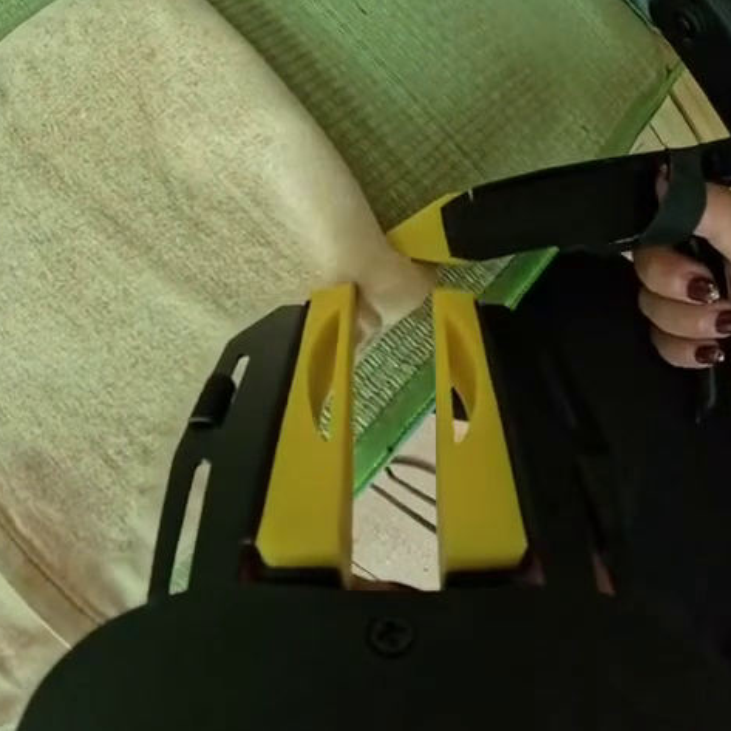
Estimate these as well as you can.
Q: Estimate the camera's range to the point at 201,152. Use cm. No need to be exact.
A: 27cm or so.
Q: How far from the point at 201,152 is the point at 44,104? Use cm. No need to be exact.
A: Close to 13cm.
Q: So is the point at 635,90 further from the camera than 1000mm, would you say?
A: no
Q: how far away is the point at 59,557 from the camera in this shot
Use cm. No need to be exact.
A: It's about 24cm away.
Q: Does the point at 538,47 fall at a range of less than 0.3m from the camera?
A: no
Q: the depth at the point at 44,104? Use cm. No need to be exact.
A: It's about 23cm away.
